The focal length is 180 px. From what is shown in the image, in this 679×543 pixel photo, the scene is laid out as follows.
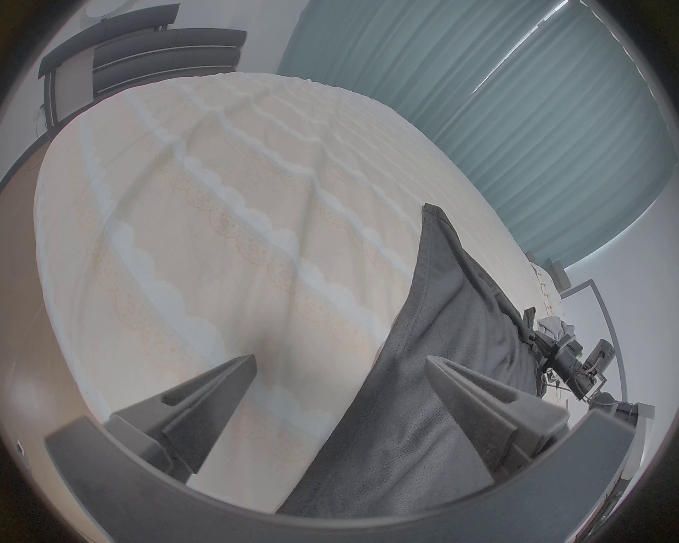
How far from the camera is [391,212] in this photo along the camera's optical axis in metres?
0.212

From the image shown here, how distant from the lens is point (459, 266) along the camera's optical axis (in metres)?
0.233

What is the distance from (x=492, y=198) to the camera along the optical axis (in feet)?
3.706

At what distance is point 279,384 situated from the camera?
0.087m

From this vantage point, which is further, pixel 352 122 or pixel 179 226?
pixel 352 122

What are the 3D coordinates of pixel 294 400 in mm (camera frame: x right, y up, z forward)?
(-24, -71, 87)

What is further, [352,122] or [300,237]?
[352,122]

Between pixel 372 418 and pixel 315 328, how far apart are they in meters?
0.072

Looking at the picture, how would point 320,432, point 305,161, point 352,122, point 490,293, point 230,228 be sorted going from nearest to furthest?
point 320,432, point 230,228, point 305,161, point 490,293, point 352,122

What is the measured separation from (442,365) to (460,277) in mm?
187

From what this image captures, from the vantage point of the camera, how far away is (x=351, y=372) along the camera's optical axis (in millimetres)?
109

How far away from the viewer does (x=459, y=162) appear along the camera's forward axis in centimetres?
111.8

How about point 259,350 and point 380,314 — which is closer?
point 259,350

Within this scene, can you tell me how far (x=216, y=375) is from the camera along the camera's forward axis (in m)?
0.064

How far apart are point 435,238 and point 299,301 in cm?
20.4

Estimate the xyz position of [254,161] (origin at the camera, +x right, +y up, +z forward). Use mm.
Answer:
(-78, 103, 146)

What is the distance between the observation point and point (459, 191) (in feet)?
1.676

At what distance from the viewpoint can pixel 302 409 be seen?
0.284ft

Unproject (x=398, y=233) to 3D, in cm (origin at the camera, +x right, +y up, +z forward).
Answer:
(6.8, 4.3, 19.8)

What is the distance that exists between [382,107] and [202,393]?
1.140 metres

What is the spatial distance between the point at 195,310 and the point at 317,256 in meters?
0.086

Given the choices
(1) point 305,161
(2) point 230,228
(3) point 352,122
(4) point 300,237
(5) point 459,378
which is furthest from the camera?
(3) point 352,122

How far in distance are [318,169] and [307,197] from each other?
54 mm
